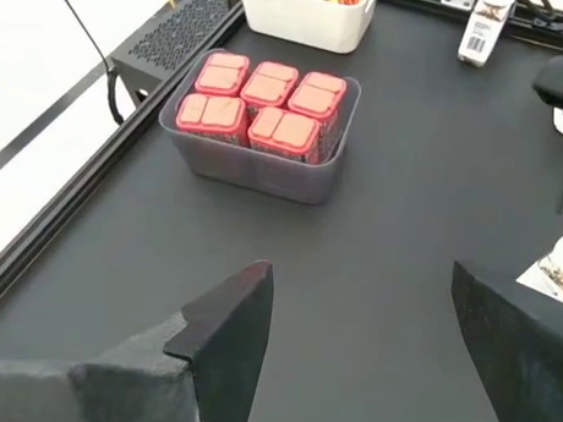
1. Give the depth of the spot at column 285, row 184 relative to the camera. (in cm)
43.3 cm
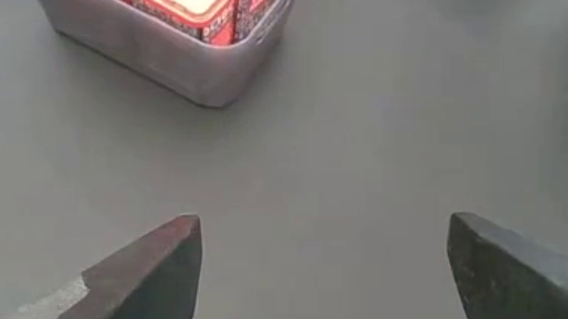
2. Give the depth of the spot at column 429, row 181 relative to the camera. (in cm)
38.5 cm
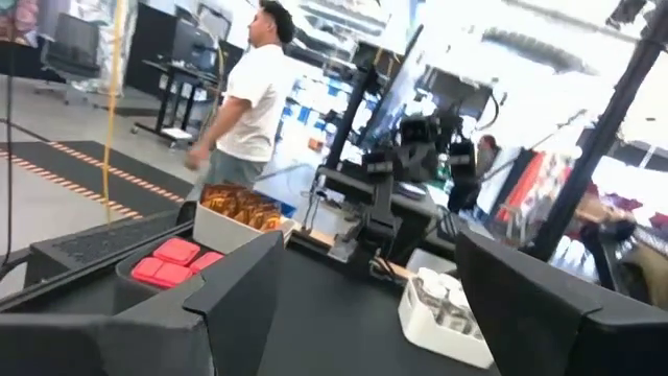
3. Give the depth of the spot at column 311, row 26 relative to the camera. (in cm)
471.8 cm
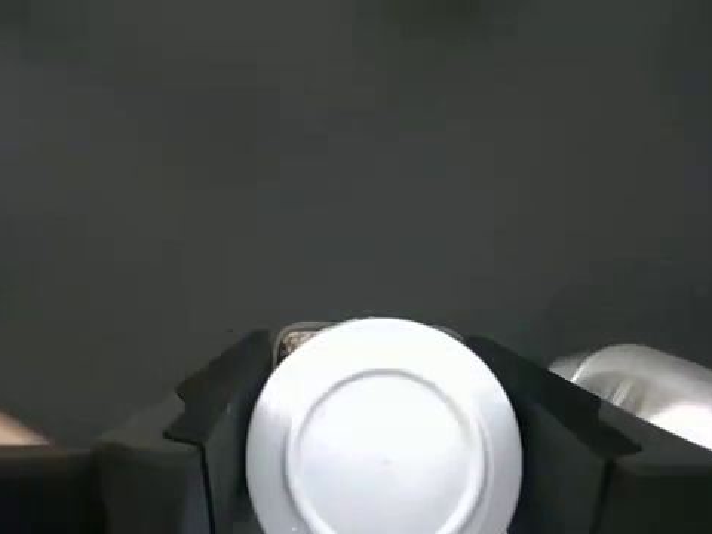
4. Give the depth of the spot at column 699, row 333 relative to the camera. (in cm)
29.0 cm
